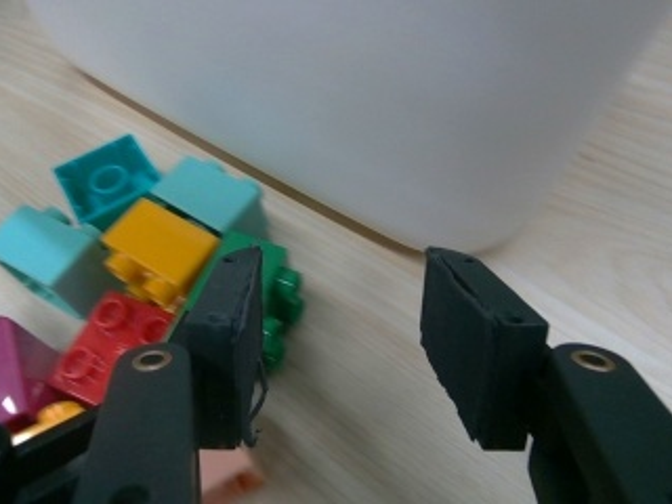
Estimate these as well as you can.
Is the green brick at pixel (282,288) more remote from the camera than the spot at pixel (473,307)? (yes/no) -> yes
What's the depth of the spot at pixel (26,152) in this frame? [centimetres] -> 19.6 cm or so.
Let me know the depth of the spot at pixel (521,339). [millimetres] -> Depth: 71 mm.
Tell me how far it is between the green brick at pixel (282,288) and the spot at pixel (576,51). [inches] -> It's about 3.3 in.
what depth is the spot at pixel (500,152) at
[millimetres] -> 108 mm or so.
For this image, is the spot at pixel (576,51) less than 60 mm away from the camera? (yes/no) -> no
